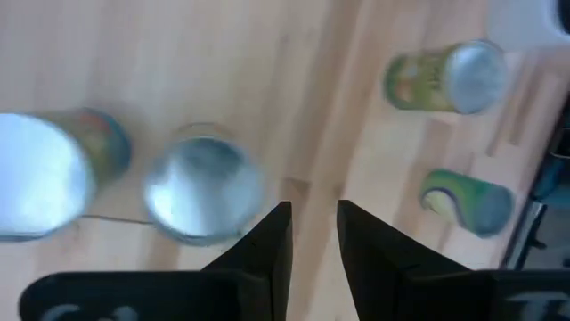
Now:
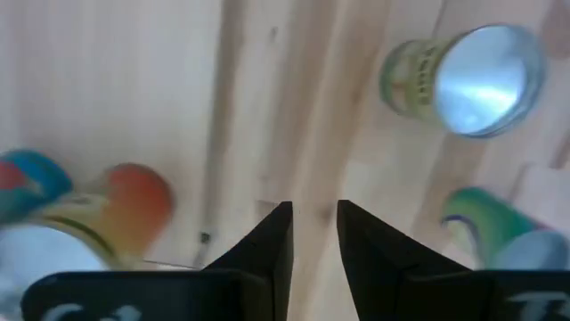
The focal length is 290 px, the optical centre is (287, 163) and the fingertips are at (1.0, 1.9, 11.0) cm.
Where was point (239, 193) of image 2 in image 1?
[268, 172]
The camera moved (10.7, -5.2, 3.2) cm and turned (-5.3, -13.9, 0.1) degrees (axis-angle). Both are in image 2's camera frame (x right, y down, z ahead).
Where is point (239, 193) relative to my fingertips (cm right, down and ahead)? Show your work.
Same point in image 1: (268, 172)
Lens distortion: small
Without the rotation = (268, 172) rotated by (5.3, 13.9, -0.1) degrees = (339, 145)
Parallax in x = 339 - 239 = 100 px
Pixels from centre = 339 - 287 = 52 px
Depth = (focal length × move right - pixels from centre × move ahead) / parallax = (290 × 10.7 - 52 × 3.2) / 100 = (3103 - 166.4) / 100 = 2936.6 / 100 = 29.4 cm
Right of the camera = (x - centre x) × depth / focal length = (239 - 287) × 29.4 / 290 = -4.9 cm
Down from the camera = (y - centre y) × depth / focal length = (193 - 163) × 29.4 / 290 = 3.0 cm
Offset = (right, down, depth) - fingertips = (-4.9, 3.0, 29.4) - (1.0, 1.9, 11.0) = (-5.9, 1.1, 18.4) cm
Between the fingers? no
